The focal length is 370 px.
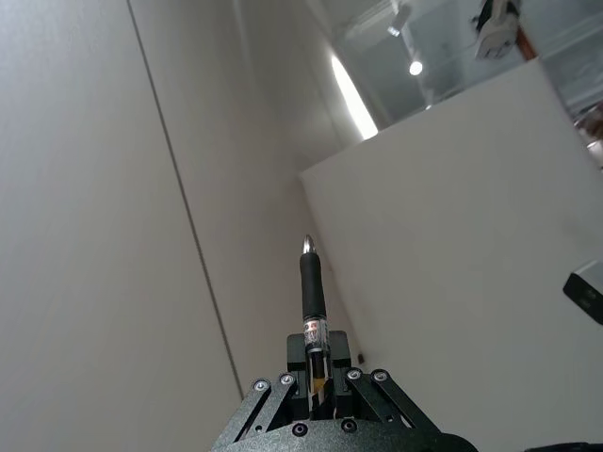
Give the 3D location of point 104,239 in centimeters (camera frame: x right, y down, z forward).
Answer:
(-20.2, 2.0, 37.5)

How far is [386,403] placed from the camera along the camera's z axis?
139mm

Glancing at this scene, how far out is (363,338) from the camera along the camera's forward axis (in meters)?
0.838

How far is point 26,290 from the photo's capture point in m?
0.288

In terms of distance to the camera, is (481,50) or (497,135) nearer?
(497,135)

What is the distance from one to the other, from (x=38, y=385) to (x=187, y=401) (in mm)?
146

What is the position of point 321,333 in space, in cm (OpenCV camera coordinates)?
(0.8, 5.0, 16.4)

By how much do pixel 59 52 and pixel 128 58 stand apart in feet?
0.391

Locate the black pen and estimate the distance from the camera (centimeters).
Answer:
(311, 287), 17.9 centimeters

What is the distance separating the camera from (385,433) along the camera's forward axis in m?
0.112

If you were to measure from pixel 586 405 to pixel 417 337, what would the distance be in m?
0.313

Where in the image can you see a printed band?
(316, 331)

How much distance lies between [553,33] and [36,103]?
406.2cm

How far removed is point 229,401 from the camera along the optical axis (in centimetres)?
41.9

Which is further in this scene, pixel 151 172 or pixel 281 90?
pixel 281 90

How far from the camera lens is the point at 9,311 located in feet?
0.887

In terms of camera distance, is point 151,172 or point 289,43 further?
point 289,43

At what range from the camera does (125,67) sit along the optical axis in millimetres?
521

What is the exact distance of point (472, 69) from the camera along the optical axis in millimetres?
3400
